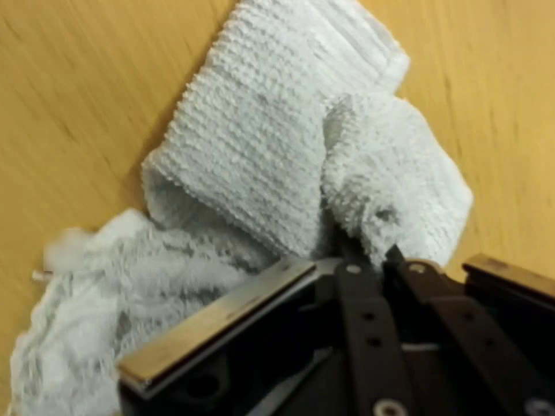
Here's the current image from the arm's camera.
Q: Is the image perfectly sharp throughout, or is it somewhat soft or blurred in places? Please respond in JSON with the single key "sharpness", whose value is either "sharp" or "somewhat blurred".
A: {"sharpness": "somewhat blurred"}
Q: is the camera less than 9.6cm away from the white cloth seen at (268, 126)
Answer in JSON.
A: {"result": false}
Q: How much is the distance from the white cloth seen at (268, 126) to the spot at pixel (554, 51)? In centimetres, please. Answer in JSON.
A: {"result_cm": 19.5}
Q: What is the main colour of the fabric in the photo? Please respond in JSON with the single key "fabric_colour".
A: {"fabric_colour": "white"}
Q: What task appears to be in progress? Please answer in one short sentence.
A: The gripper appears to be grasping or handling a piece of fabric.
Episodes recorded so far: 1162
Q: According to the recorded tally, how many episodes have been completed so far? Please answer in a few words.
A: 1162 episodes
Q: Compare the depth of the spot at pixel (171, 84) and the spot at pixel (484, 152). Which is farther? Answer in JSON.
A: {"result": "spot at pixel (484, 152)"}
